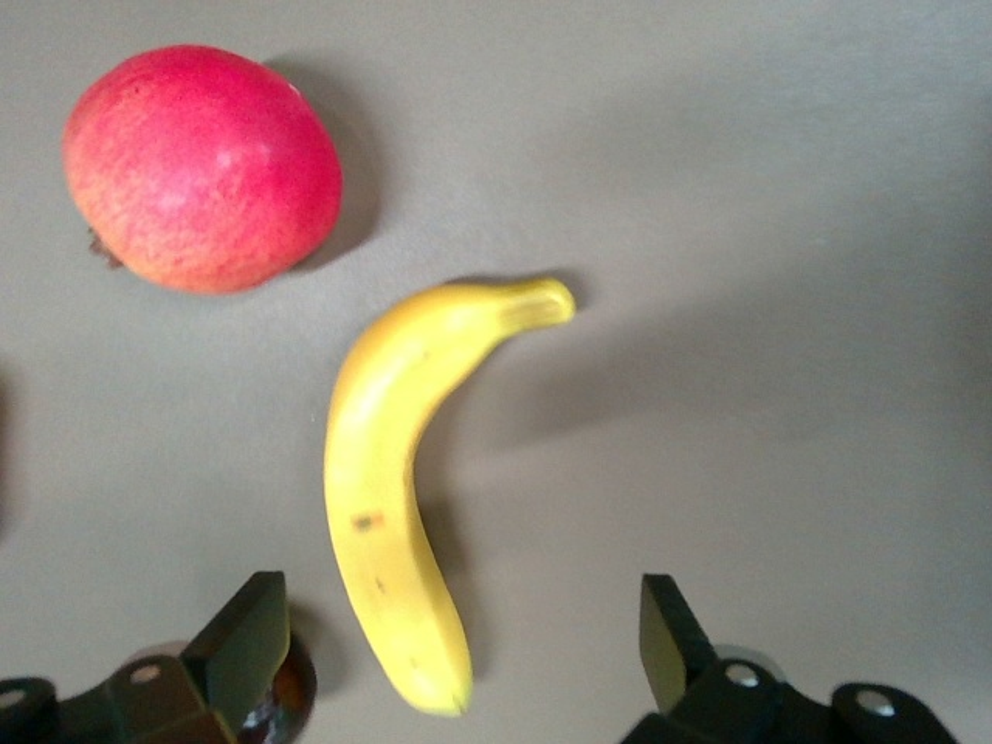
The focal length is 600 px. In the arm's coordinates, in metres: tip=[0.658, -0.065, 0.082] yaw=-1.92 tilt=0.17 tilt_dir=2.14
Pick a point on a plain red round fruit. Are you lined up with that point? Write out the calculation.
Plain red round fruit: pixel (202, 161)
Going straight down, the gripper lands at: (499, 478)
Gap right in the image ≈ -0.071 m
Gap up in the image ≈ 0.120 m
Image right, in the arm's axes = (cos(yaw), sin(yaw)) = (cos(-1.92), sin(-1.92)) = (-0.342, -0.940)
Image up, in the arm's axes = (-sin(yaw), cos(yaw)) = (0.940, -0.342)
Move = gap right * image right + gap up * image up = -0.071 * (-0.342, -0.940) + 0.120 * (0.940, -0.342) = (0.137, 0.026) m
Target = tip + move = (0.658, -0.065) + (0.137, 0.026) = (0.795, -0.039) m
Length of the move = sqrt(0.137^2 + 0.026^2) = 0.139 m
Lined up (within 0.02 m)? 0.139 >= 0.02, so no
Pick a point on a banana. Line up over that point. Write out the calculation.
Banana: pixel (414, 355)
Going straight down, the gripper lands at: (499, 478)
Gap right in the image ≈ -0.025 m
Gap up in the image ≈ 0.059 m
Image right, in the arm's axes = (cos(yaw), sin(yaw)) = (cos(-1.92), sin(-1.92)) = (-0.342, -0.940)
Image up, in the arm's axes = (-sin(yaw), cos(yaw)) = (0.940, -0.342)
Move = gap right * image right + gap up * image up = -0.025 * (-0.342, -0.940) + 0.059 * (0.940, -0.342) = (0.064, 0.003) m
Target = tip + move = (0.658, -0.065) + (0.064, 0.003) = (0.722, -0.062) m
Length of the move = sqrt(0.064^2 + 0.003^2) = 0.064 m
Lined up before moving (within 0.02 m)? 0.064 >= 0.02, so no
